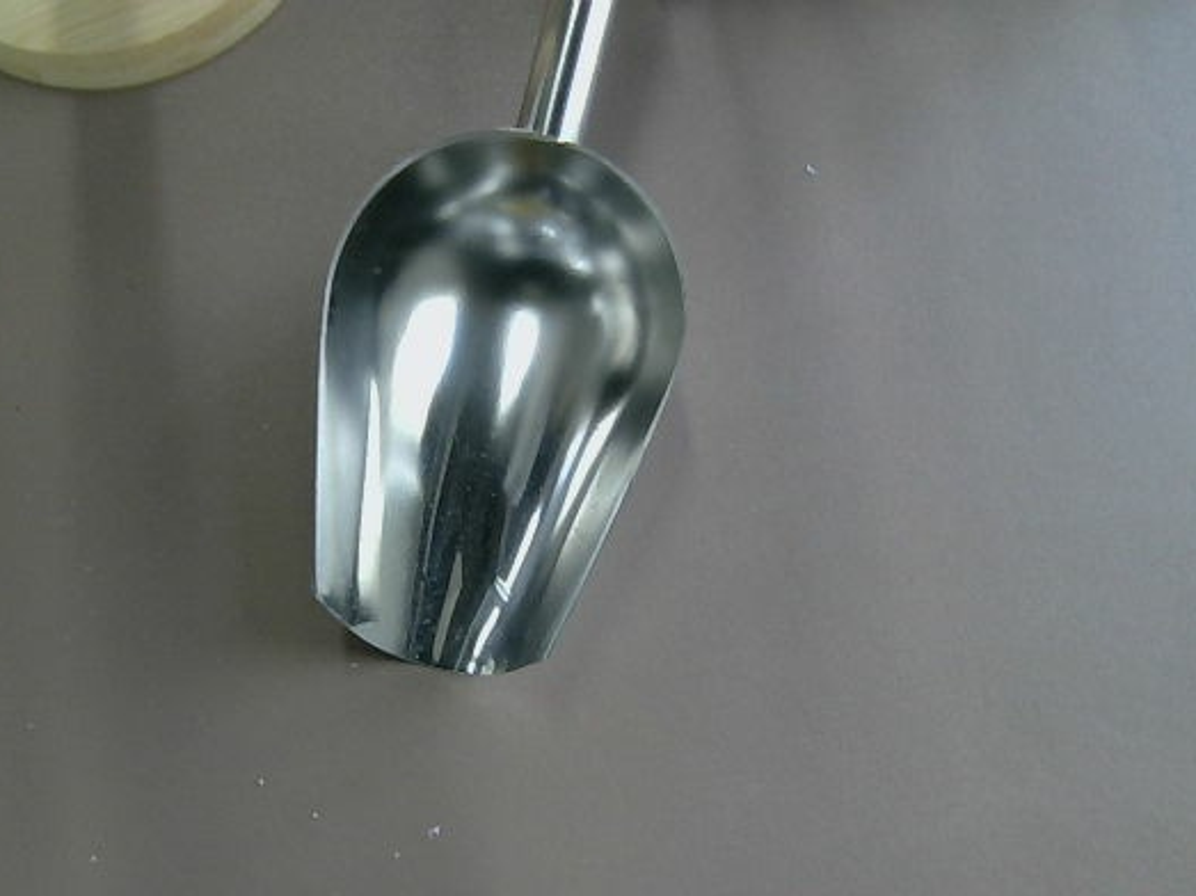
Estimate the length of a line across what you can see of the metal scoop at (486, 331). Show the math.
Actual size ≈ 9.6 cm
Edge pixels: (324, 317), (679, 349)
Apparent size = √((679 − 324)² + (349 − 317)²) = 356 px
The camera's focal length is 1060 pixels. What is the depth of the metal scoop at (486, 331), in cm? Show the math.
Distance from the camera = focal length × actual size / apparent size = 1060 × 9.6 / 356 = 28.6 cm
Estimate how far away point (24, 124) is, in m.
0.337
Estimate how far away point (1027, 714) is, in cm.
30.2
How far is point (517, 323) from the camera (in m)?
0.293
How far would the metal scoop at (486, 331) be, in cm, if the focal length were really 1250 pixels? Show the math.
Distance from the camera = focal length × actual size / apparent size = 1250 × 9.6 / 356 = 33.7 cm
